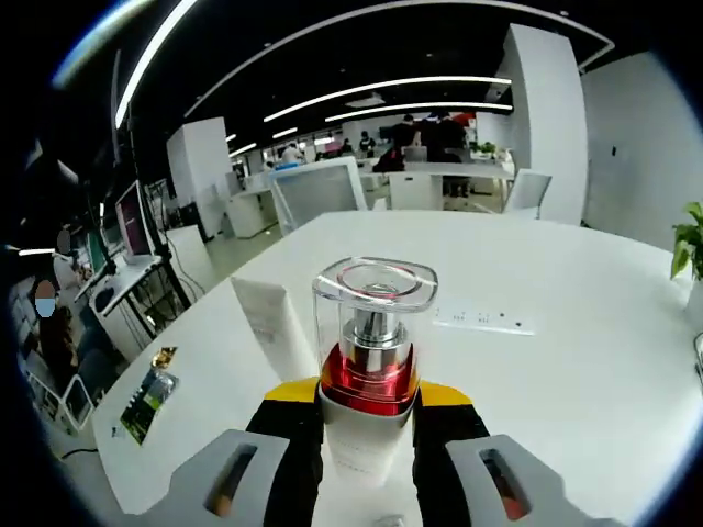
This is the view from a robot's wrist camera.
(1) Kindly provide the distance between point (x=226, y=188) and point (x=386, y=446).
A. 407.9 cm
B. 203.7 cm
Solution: A.
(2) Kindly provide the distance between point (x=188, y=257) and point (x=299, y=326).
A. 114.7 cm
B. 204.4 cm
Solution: B.
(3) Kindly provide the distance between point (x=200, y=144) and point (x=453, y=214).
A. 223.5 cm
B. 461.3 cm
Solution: B.
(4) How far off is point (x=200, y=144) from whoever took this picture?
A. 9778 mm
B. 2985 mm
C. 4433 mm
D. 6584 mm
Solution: B.
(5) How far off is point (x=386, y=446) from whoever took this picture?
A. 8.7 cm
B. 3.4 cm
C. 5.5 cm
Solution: A.
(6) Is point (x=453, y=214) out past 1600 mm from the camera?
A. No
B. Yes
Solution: A.
